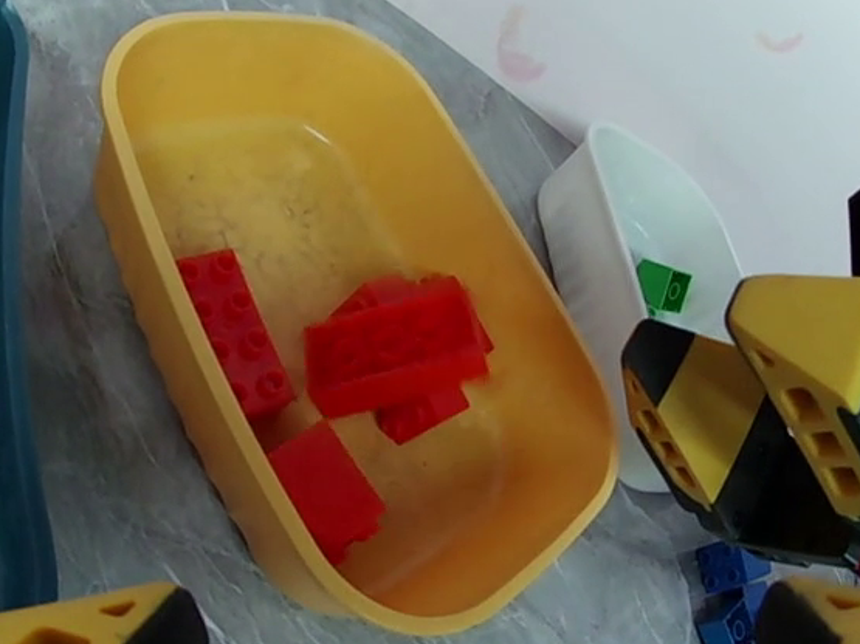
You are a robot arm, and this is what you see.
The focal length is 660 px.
To make 'the red lego near x=211, y=276 is ___ the camera than the blue lego near x=727, y=629' true, which would you put in the blank, closer to or farther from? closer to
If this image were rotated a full 360 degrees, on which side of the blue lego near x=727, y=629 would the red lego near x=211, y=276 be, right or left? left
Gust hitting the blue lego near x=727, y=629 on its outward-facing side: would it move right or left in the photo? left
Suppose you stand behind the camera facing the same way. Which shoulder, left or right, is the red lego near x=211, y=276 farther from? right
